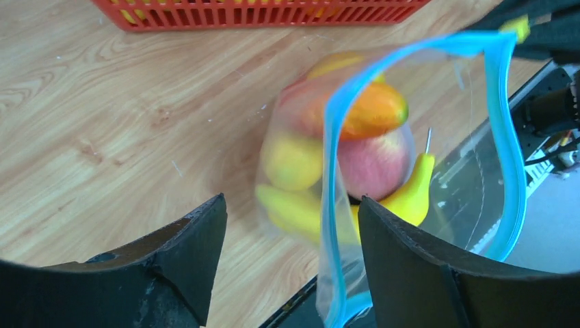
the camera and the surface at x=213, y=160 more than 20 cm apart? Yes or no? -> yes
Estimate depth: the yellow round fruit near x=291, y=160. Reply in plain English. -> 25.2 cm, roughly.
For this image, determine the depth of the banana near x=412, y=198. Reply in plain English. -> 23.1 cm from the camera.
